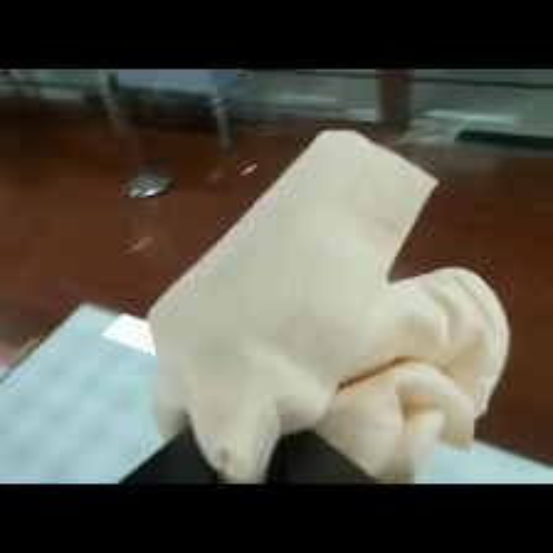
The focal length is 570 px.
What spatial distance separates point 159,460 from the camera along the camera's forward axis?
0.146 metres
